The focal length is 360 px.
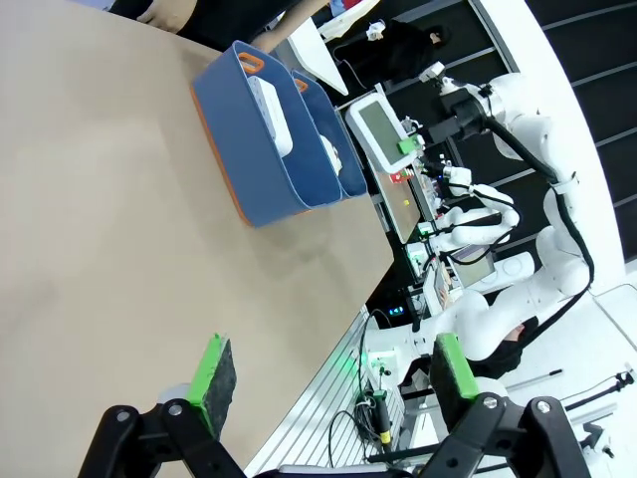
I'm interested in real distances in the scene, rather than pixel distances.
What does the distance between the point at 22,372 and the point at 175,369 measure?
0.509 ft

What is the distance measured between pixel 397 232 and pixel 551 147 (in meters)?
1.504

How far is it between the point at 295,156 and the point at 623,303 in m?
3.741

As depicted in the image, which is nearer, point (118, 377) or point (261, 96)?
point (118, 377)

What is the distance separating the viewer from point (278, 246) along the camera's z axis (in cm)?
56.9

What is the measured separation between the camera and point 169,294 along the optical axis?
1.135 ft

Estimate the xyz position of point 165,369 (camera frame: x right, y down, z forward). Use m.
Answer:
(-0.145, 0.119, 0.308)

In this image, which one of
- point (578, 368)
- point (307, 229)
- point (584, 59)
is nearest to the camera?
point (307, 229)

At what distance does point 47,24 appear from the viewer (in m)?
0.266

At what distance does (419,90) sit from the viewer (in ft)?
11.981

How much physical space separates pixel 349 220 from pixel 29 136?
767 mm

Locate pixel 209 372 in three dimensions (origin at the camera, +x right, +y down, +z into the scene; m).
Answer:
(-0.036, 0.043, 0.111)

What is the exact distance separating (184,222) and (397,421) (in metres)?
1.001

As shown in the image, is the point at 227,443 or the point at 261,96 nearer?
the point at 227,443

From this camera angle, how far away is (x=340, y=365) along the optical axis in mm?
910

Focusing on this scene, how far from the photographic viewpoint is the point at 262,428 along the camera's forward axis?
0.387 metres

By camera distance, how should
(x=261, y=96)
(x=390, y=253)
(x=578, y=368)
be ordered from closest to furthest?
1. (x=261, y=96)
2. (x=390, y=253)
3. (x=578, y=368)

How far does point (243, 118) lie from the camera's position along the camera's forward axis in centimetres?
46.5

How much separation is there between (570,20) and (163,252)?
4448 millimetres

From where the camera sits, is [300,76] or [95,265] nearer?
[95,265]

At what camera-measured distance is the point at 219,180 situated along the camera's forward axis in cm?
48.8

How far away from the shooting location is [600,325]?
2.597 meters

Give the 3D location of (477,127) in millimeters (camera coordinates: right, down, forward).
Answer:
(293, -214, 598)
